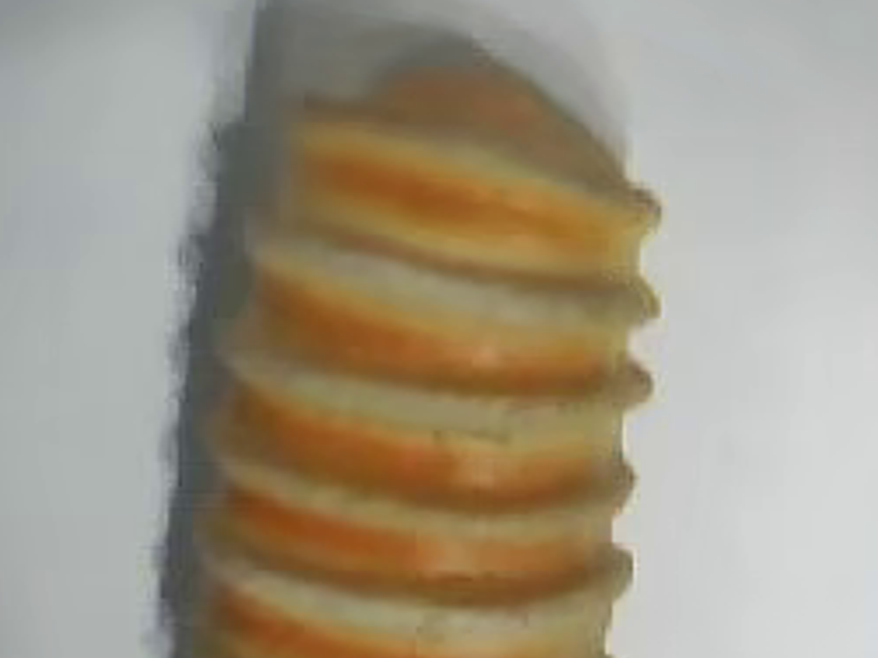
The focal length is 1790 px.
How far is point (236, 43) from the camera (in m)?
0.219
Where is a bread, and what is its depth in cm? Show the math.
Position in the image: (414, 631)
Endpoints: (205, 520), (626, 565)
Apparent span = √((626 − 205)² + (565 − 520)²) = 423 px
Physical span ≈ 5.0 cm
Depth = focal length × physical span ÷ apparent span = 1790 × 5.0 ÷ 423 = 21.2 cm
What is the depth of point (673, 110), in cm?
22.4
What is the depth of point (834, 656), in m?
0.247
